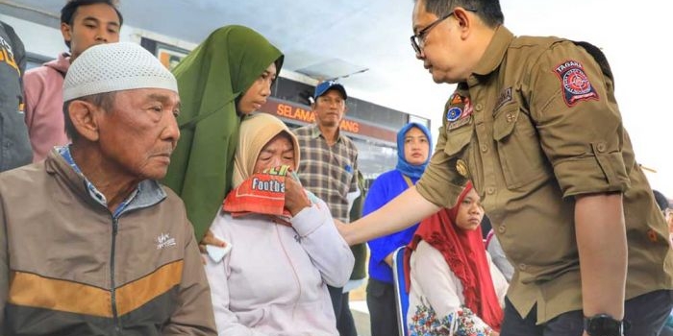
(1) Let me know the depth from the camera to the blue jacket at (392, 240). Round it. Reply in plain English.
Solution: The camera is 2.5 m from the blue jacket at (392, 240).
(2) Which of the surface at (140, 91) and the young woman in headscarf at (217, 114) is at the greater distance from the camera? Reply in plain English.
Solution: The young woman in headscarf at (217, 114) is deeper.
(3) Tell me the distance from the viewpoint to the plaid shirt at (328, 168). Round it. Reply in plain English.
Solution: It's about 2.7 m away.
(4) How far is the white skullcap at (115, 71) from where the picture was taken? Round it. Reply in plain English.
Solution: Approximately 1.3 m.
